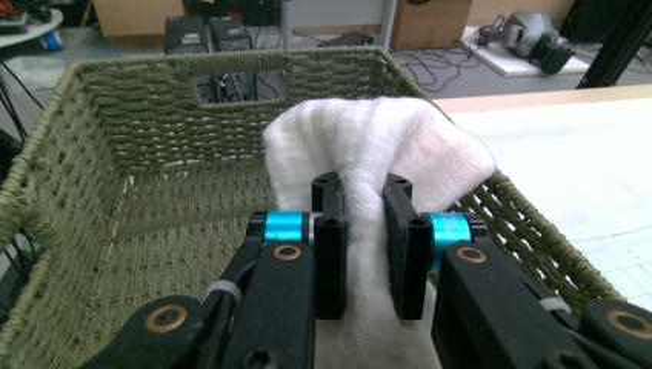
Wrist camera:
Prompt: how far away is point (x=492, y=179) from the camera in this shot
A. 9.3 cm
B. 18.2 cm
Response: B

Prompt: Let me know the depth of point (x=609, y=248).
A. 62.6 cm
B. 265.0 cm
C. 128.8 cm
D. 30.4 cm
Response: D

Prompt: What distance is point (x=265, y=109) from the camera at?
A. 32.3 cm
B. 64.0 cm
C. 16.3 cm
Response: A

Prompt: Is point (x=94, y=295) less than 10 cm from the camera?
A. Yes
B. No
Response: B

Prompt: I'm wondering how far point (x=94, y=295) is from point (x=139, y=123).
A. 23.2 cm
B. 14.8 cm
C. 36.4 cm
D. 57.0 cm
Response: B

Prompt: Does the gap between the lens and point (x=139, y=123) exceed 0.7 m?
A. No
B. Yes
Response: A

